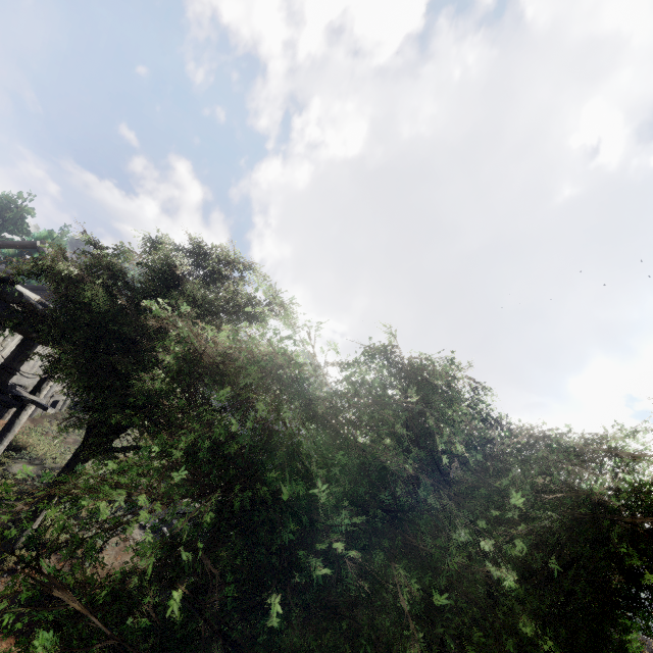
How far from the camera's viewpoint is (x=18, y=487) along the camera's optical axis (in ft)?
33.7

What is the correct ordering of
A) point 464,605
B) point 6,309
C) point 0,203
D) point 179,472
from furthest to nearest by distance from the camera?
point 0,203, point 6,309, point 464,605, point 179,472

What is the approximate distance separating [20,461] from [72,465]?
19.8 feet

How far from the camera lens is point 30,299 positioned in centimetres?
1083

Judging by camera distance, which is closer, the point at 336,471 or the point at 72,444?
the point at 336,471

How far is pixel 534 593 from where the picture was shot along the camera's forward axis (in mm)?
2281

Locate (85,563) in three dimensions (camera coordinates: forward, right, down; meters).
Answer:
(8.46, -6.25, 6.15)

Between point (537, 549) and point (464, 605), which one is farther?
point (537, 549)

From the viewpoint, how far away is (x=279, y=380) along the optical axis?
2197 mm

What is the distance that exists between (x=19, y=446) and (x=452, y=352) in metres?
17.0

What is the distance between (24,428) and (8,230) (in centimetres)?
2672

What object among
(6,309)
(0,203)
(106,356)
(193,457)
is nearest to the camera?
(193,457)

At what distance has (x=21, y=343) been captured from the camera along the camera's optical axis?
10.3 meters

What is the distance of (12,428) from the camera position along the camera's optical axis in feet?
37.4

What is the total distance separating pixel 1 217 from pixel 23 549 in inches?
1392

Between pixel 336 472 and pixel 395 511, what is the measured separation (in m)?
0.52

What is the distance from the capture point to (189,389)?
121 inches

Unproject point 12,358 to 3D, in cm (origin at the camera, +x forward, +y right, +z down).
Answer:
(1010, -971, 99)

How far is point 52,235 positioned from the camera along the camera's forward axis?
26.4m

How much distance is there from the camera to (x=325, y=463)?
2.22m

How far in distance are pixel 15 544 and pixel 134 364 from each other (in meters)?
5.57

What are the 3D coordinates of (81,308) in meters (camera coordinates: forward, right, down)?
(7.50, -5.64, -0.41)

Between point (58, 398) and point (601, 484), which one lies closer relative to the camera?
point (601, 484)
